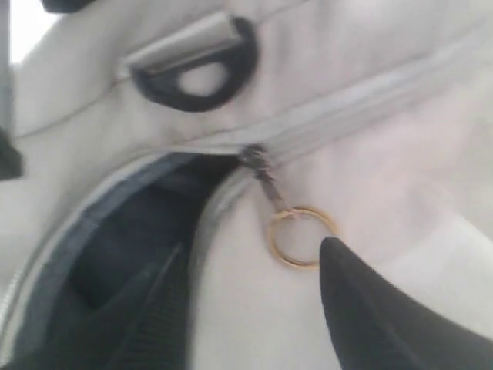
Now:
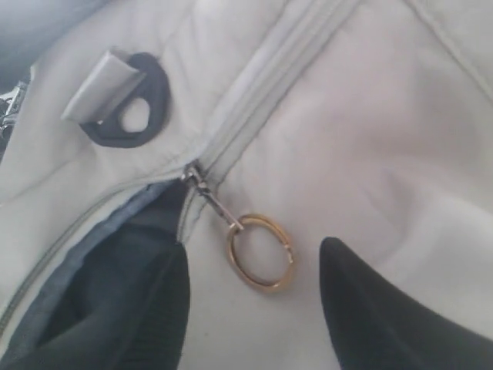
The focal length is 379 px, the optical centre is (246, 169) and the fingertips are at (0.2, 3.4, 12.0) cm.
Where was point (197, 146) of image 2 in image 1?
[266, 129]
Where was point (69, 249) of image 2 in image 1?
[86, 208]
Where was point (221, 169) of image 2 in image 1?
[284, 158]
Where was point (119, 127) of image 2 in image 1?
[175, 85]
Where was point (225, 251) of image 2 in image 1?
[264, 230]
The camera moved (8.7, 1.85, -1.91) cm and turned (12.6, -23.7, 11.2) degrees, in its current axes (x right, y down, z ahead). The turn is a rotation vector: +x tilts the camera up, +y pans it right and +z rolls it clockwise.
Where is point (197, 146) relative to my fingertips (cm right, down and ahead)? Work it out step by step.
Match in image 1: (266, 129)
Lens distortion: small
Without the rotation = (266, 129) rotated by (-12.6, 23.7, -11.2) degrees = (435, 193)
Parallax in x = 435 - 197 = 238 px
Pixels from centre = 435 - 246 = 189 px
Depth = (focal length * move right - pixels from centre * move ahead) / parallax = (379 * 8.7 - 189 * (-1.91)) / 238 = (3297.3 - (-360.99)) / 238 = 3658.29 / 238 = 15.4 cm
Right of the camera = (x - centre x) * depth / focal length = (197 - 246) * 15.4 / 379 = -2.0 cm
Down from the camera = (y - centre y) * depth / focal length = (146 - 169) * 15.4 / 379 = -0.9 cm
From the fingertips = (right, down, depth) - fingertips = (-2.0, -0.9, 15.4) - (0.2, 3.4, 12.0) = (-2.2, -4.3, 3.4) cm
Between the fingers? no
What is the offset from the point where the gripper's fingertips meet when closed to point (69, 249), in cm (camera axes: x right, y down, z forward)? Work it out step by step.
Match in image 1: (86, 208)
Lens distortion: small
Without the rotation = (86, 208) rotated by (-12.6, 23.7, -11.2) degrees = (266, 305)
Parallax in x = 266 - 69 = 197 px
Pixels from centre = 266 - 246 = 20 px
Depth = (focal length * move right - pixels from centre * move ahead) / parallax = (379 * 8.7 - 20 * (-1.91)) / 197 = (3297.3 - (-38.2)) / 197 = 3335.5 / 197 = 16.9 cm
Right of the camera = (x - centre x) * depth / focal length = (69 - 246) * 16.9 / 379 = -7.9 cm
Down from the camera = (y - centre y) * depth / focal length = (249 - 169) * 16.9 / 379 = 3.6 cm
From the fingertips = (right, down, depth) - fingertips = (-7.9, 3.6, 16.9) - (0.2, 3.4, 12.0) = (-8.1, 0.2, 4.9) cm
Between the fingers? no
